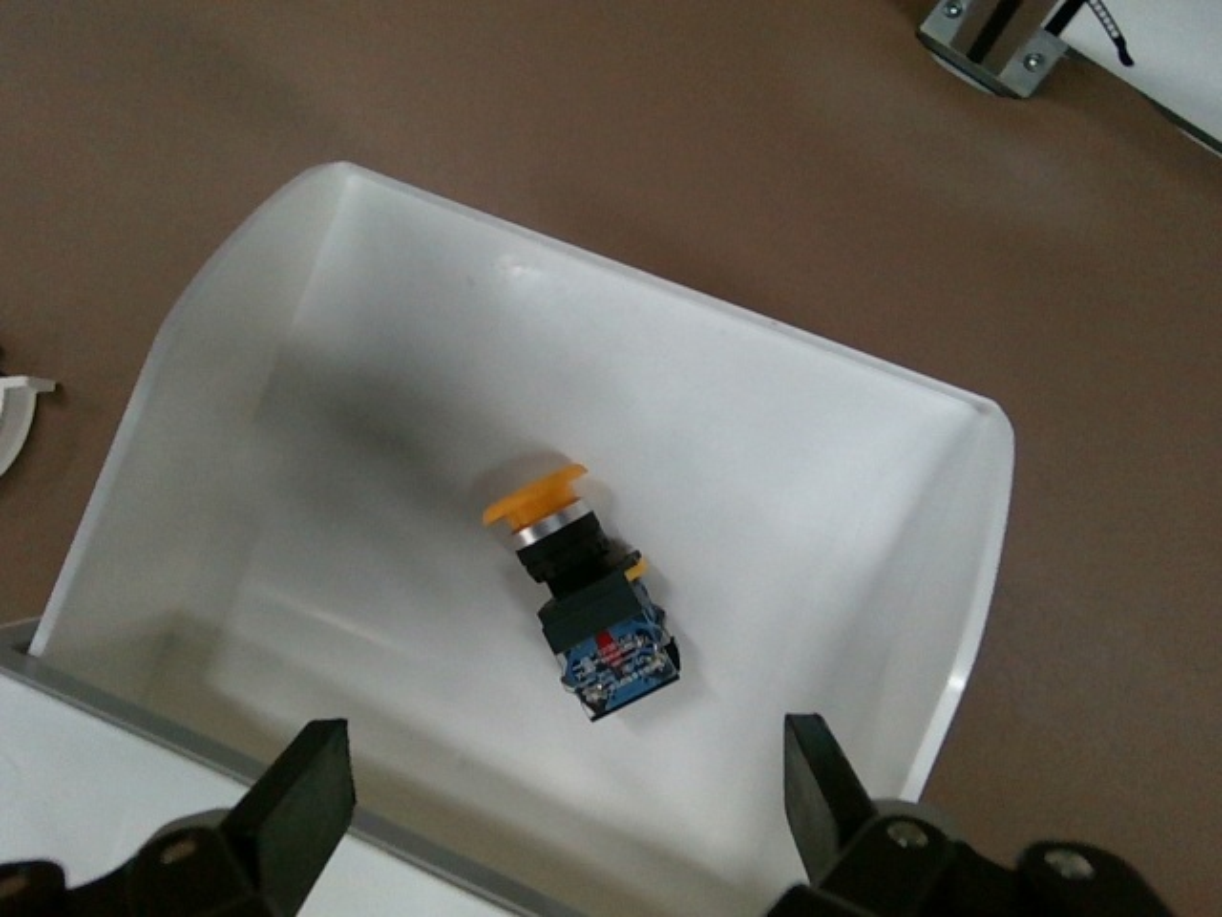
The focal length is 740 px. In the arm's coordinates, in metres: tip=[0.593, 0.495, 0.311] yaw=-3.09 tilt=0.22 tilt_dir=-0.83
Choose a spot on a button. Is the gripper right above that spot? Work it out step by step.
Button: at (573, 581)
Spot straight below the gripper: (610, 660)
Offset right in the image ~ -0.012 m
Offset up in the image ~ 0.026 m
Image right, in the arm's axes = (cos(yaw), sin(yaw)) = (cos(-3.09), sin(-3.09)) = (-0.999, -0.052)
Image up, in the arm's axes = (-sin(yaw), cos(yaw)) = (0.052, -0.999)
Move = offset right * image right + offset up * image up = -0.012 * (-0.999, -0.052) + 0.026 * (0.052, -0.999) = (0.013, -0.025) m
Goal = tip + move = (0.593, 0.495) + (0.013, -0.025) = (0.606, 0.470) m
Distance to move = sqrt(0.013**2 + (-0.025)**2) = 0.028 m
Lined up (within 0.02 m)? 0.028 >= 0.02, so no
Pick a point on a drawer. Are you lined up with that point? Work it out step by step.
Drawer: at (955, 574)
Spot straight below the gripper: (610, 660)
Offset right in the image ~ 0.107 m
Offset up in the image ~ 0.028 m
Image right, in the arm's axes = (cos(yaw), sin(yaw)) = (cos(-3.09), sin(-3.09)) = (-0.999, -0.052)
Image up, in the arm's axes = (-sin(yaw), cos(yaw)) = (0.052, -0.999)
Move = offset right * image right + offset up * image up = 0.107 * (-0.999, -0.052) + 0.028 * (0.052, -0.999) = (-0.105, -0.034) m
Goal = tip + move = (0.593, 0.495) + (-0.105, -0.034) = (0.488, 0.461) m
Distance to move = sqrt((-0.105)**2 + (-0.034)**2) = 0.110 m
Lined up (within 0.02 m)? 0.110 >= 0.02, so no
